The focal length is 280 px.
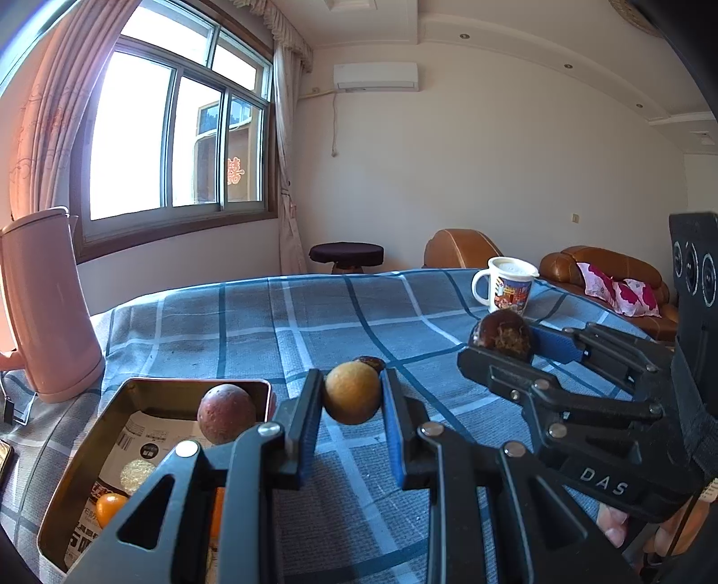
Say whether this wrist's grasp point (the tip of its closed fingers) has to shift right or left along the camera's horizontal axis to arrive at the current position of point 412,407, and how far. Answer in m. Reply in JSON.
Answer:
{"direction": "right", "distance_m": 0.022}

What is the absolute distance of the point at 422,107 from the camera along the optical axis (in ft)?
6.503

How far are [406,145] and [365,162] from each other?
1.385 feet

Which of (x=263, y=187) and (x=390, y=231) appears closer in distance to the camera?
(x=263, y=187)

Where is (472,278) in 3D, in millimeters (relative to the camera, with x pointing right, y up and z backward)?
(250, 59, -524)

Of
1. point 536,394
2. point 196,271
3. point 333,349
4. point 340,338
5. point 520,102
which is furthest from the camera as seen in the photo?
point 520,102

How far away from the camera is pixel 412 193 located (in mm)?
2298

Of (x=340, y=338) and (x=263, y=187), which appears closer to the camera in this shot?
(x=340, y=338)

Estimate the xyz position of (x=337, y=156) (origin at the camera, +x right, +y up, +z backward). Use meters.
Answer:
(-0.126, 1.413, -2.289)

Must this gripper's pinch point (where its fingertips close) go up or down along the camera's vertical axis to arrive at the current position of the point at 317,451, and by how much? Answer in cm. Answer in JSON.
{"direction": "down", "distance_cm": 7.8}

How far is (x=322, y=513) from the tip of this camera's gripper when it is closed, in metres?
0.103

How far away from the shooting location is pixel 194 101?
3.660 ft

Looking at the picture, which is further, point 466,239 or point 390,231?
point 390,231

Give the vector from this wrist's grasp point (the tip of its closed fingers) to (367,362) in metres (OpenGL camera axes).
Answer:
(0.017, -0.020, -0.139)

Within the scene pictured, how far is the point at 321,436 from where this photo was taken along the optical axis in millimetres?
209

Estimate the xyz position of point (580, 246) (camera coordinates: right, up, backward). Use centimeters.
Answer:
(229.1, 61.0, -197.9)

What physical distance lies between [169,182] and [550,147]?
3.151 metres

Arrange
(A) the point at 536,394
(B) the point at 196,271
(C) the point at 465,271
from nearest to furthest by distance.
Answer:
(A) the point at 536,394 → (C) the point at 465,271 → (B) the point at 196,271

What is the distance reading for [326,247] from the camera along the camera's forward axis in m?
2.221

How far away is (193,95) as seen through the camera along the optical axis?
108.5cm

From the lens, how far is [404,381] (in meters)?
0.289

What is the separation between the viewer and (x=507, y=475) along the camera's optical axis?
55 millimetres

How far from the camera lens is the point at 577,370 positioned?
0.918 feet

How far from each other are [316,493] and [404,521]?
65 mm

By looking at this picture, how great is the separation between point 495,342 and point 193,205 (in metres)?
1.691

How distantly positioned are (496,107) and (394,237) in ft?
5.657

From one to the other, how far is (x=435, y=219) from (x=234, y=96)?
6.568 ft
